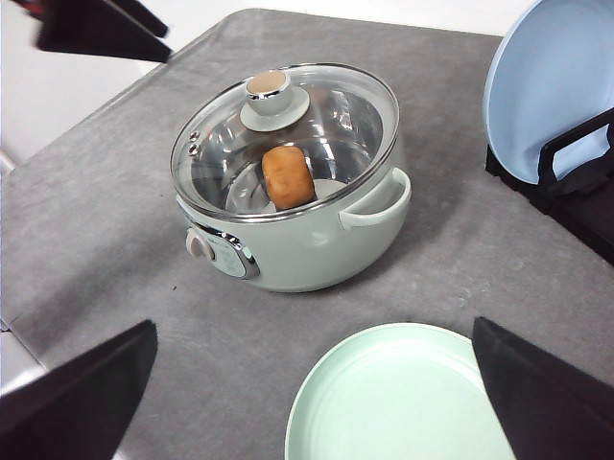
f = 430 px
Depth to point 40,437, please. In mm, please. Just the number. 75
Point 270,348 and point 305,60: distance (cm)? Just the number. 56.2
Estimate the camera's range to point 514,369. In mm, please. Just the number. 98
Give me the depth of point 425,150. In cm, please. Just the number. 58.0
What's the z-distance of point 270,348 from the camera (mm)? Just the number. 444
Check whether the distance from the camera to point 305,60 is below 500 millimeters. no
